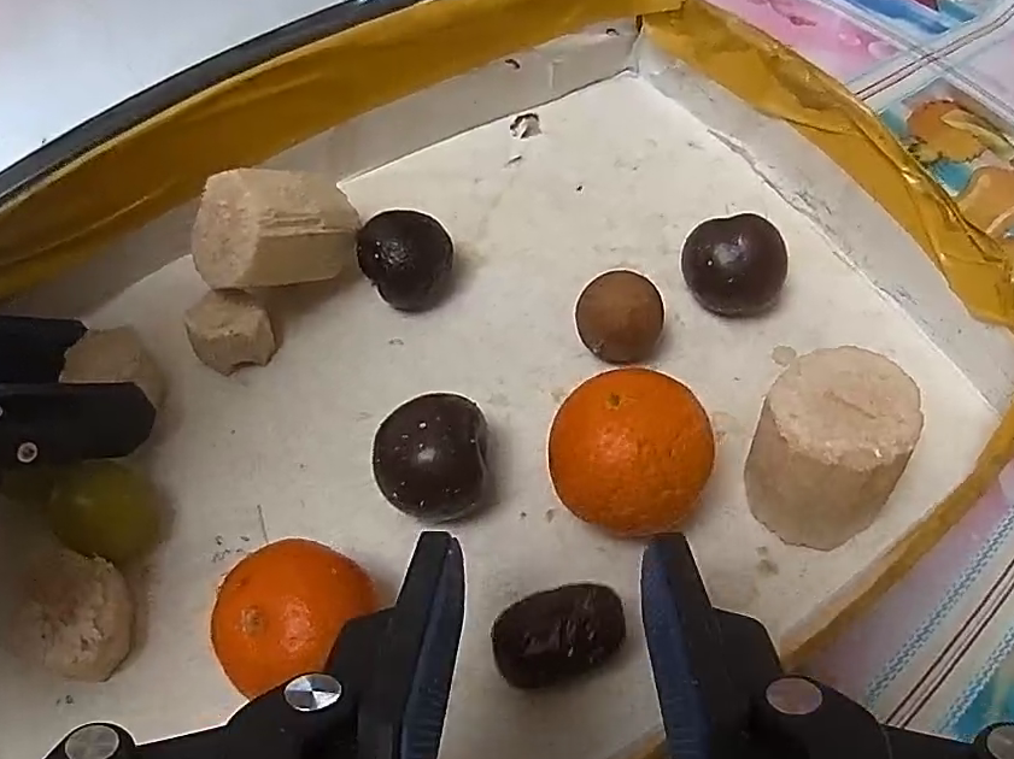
1. To reach where the dark wrinkled date sits, must the shallow yellow-rimmed box tray at (572, 121) move closer to the camera or farther from the camera?
Closer
2. In the image, does the shallow yellow-rimmed box tray at (572, 121) appear up or down from the dark wrinkled date?
Up
